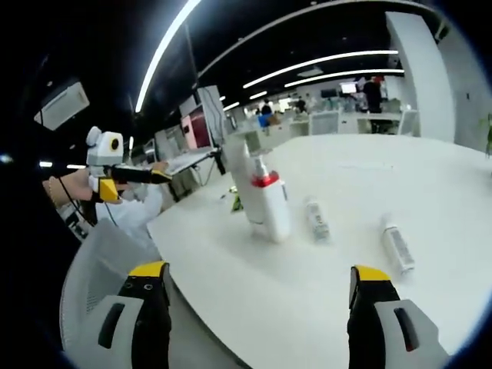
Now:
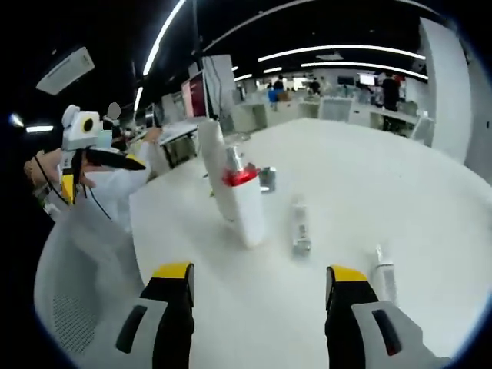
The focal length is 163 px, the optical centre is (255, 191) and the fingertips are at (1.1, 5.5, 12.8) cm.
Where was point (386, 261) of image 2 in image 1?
[391, 225]
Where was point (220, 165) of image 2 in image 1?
[249, 173]
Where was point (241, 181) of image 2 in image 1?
[269, 182]
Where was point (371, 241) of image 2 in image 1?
[377, 218]
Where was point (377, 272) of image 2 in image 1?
[385, 236]
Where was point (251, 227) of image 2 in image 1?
[280, 222]
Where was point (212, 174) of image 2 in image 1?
[239, 184]
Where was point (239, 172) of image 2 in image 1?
[266, 177]
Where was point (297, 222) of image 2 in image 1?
[313, 213]
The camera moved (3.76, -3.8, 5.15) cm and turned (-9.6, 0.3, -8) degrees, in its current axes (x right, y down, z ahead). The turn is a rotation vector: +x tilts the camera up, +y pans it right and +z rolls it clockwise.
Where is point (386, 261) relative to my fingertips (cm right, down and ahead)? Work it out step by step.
Match in image 1: (391, 225)
Lens distortion: too large to triangulate
Estimated depth ≈ 14.3 cm
Right of the camera ≈ 16.8 cm
Down from the camera ≈ 9.0 cm
Offset = (right, down, depth) - fingertips = (16.8, 9.0, 14.3) - (1.1, 5.5, 12.8) = (15.7, 3.5, 1.5) cm
Between the fingers? no
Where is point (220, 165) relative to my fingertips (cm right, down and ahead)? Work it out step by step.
Match in image 1: (249, 173)
Lens distortion: small
Without the rotation = (249, 173) rotated by (9.6, -0.3, 8) degrees = (253, 144)
Disparity in x = 253 - 220 = 33 px
Pixels from centre = 253 - 255 = -2 px
Depth = (focal length * move right - pixels from centre * move ahead) / disparity = (163 * 3.76 - (-2) * 5.15) / 33 = (612.88 - (-10.3)) / 33 = 623.18 / 33 = 18.9 cm
Right of the camera ≈ -4.2 cm
Down from the camera ≈ -3.1 cm
Offset = (right, down, depth) - fingertips = (-4.2, -3.1, 18.9) - (1.1, 5.5, 12.8) = (-5.3, -8.6, 6.1) cm
Between the fingers? no
